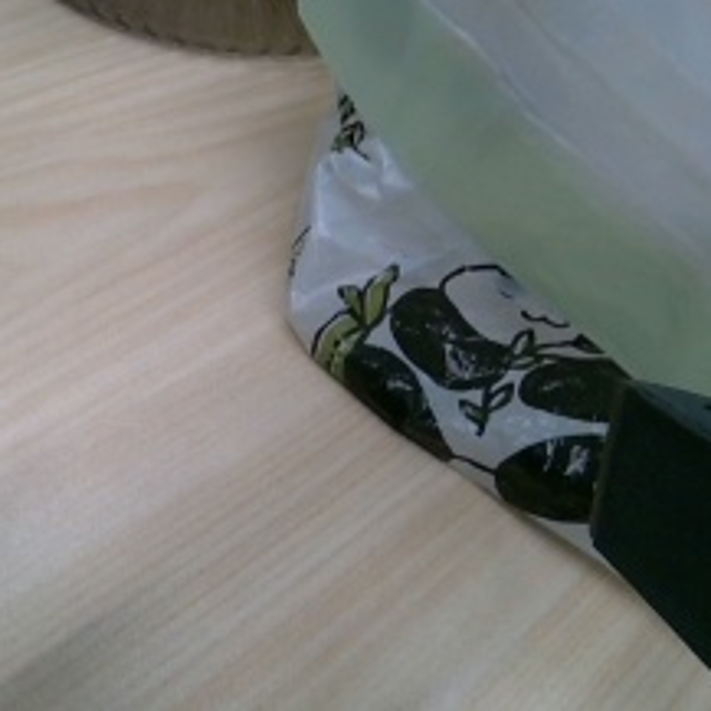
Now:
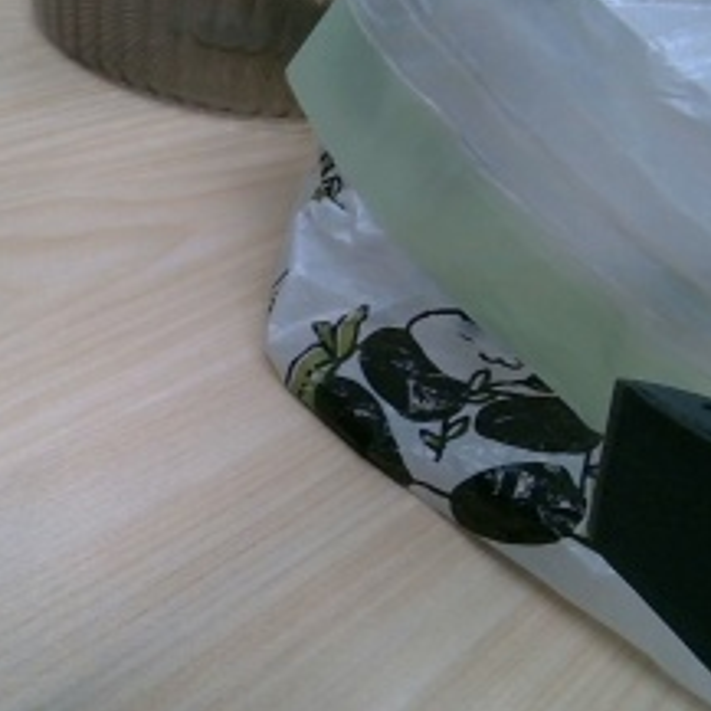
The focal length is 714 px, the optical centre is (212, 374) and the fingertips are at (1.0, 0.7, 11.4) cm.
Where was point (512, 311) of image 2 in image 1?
[562, 272]
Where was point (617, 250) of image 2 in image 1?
[689, 201]
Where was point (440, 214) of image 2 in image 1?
[478, 164]
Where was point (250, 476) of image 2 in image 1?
[278, 459]
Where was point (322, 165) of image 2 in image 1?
[342, 111]
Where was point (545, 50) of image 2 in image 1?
out of view
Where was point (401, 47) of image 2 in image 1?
out of view
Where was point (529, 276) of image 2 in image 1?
[582, 232]
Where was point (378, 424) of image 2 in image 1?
[413, 395]
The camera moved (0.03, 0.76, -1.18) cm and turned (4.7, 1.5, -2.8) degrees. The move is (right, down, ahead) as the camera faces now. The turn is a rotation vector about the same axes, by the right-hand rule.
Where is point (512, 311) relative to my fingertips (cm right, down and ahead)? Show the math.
In image 1: (562, 272)
Lens distortion: small
Without the rotation = (562, 272) rotated by (-4.7, -1.5, 2.8) degrees = (540, 348)
Disparity in y = 348 − 311 = 37 px
Pixels from centre = 348 − 374 = -26 px
Depth = (focal length × move down − pixels from centre × move ahead) ÷ disparity = (714 × 0.76 − (-26) × (-1.18)) ÷ 37 = (542.64 − 30.68) ÷ 37 = 511.96 ÷ 37 = 13.8 cm
Right of the camera = (x − centre x) × depth ÷ focal length = (512 − 212) × 13.8 ÷ 714 = 5.8 cm
Down from the camera = (y − centre y) × depth ÷ focal length = (311 − 374) × 13.8 ÷ 714 = -1.2 cm
Offset = (right, down, depth) − fingertips = (5.8, -1.2, 13.8) − (1.0, 0.7, 11.4) = (4.8, -1.9, 2.4) cm
Between the fingers? no
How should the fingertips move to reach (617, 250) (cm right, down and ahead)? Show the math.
In image 1: (689, 201)
Lens distortion: small
Without the rotation = (689, 201) rotated by (-4.7, -1.5, 2.8) degrees = (662, 286)
Disparity in x = 662 − 617 = 45 px
Pixels from centre = 662 − 212 = 450 px
Depth = (focal length × move right − pixels from centre × move ahead) ÷ disparity = (714 × 0.03 − 450 × (-1.18)) ÷ 45 = (21.42 − (-531)) ÷ 45 = 552.42 ÷ 45 = 12.3 cm
Right of the camera = (x − centre x) × depth ÷ focal length = (617 − 212) × 12.3 ÷ 714 = 7.0 cm
Down from the camera = (y − centre y) × depth ÷ focal length = (250 − 374) × 12.3 ÷ 714 = -2.1 cm
Offset = (right, down, depth) − fingertips = (7.0, -2.1, 12.3) − (1.0, 0.7, 11.4) = (6.0, -2.8, 0.9) cm
Between the fingers? no
